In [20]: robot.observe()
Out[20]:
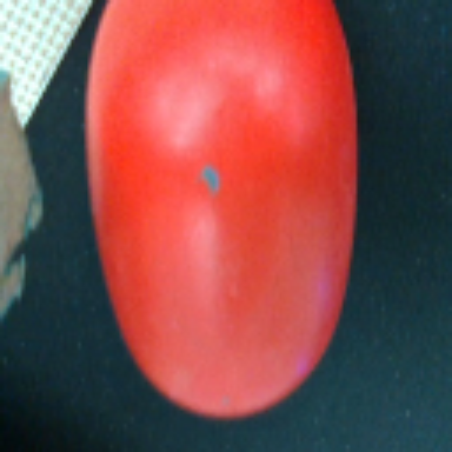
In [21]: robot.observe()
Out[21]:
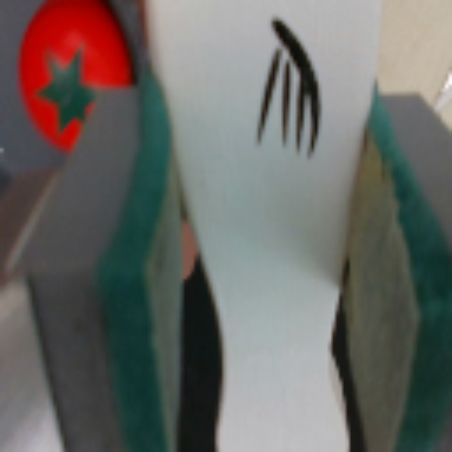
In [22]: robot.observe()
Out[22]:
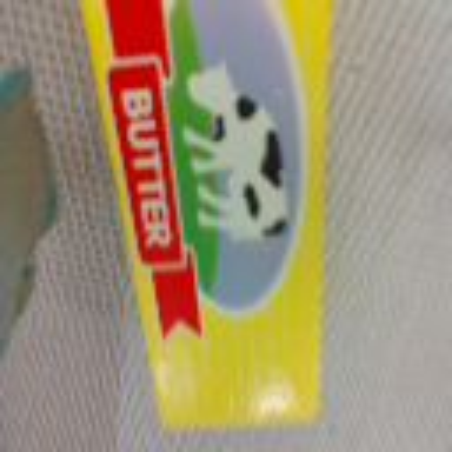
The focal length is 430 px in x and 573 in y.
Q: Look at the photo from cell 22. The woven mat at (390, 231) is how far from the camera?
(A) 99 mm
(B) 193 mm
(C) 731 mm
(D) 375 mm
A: A
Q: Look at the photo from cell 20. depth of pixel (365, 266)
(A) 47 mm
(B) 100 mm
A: B
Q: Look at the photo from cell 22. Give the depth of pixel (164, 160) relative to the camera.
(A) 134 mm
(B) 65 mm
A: B
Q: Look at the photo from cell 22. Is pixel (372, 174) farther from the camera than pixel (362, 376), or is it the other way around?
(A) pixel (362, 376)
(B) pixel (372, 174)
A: A
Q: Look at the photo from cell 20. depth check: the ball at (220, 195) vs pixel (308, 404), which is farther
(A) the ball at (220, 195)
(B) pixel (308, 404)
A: B
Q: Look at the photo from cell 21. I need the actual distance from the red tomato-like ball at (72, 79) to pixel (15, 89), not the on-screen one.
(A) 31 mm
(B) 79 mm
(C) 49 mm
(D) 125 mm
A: C
